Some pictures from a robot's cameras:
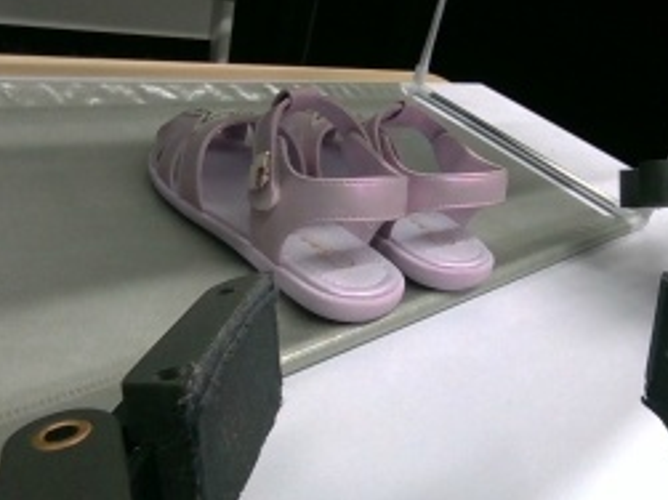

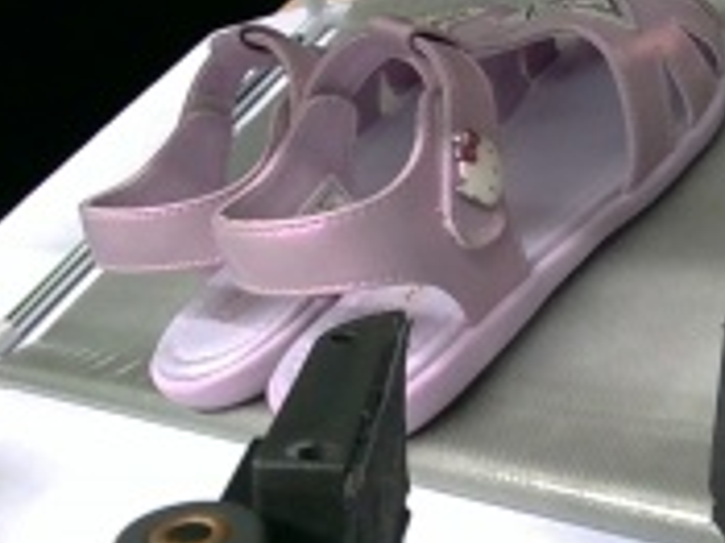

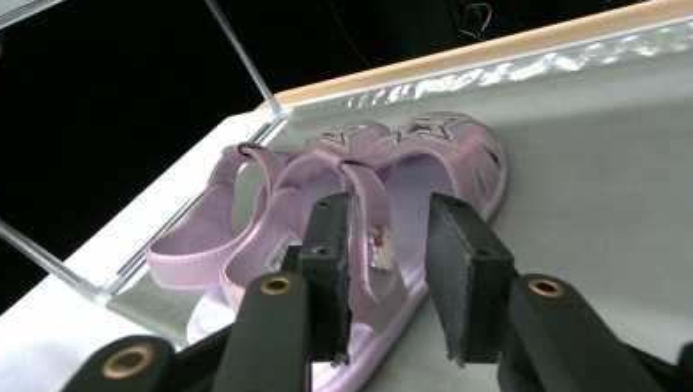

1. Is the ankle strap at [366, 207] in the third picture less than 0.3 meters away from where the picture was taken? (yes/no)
yes
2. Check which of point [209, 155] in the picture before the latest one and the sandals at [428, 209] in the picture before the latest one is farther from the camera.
It would be point [209, 155] in the picture before the latest one.
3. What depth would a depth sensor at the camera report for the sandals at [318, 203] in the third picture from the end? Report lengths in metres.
Somewhere near 0.232 meters.
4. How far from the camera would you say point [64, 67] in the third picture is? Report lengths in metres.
Point [64, 67] in the third picture sits about 0.890 meters away.
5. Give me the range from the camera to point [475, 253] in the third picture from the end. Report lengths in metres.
The camera is 0.292 meters from point [475, 253] in the third picture from the end.
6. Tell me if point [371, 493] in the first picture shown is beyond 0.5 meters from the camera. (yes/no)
no
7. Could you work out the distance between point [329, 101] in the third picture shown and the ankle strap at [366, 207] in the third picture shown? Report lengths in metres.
Best guess: 0.277 meters.
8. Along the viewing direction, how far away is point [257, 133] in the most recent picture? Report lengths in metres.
The camera is 0.428 meters from point [257, 133] in the most recent picture.
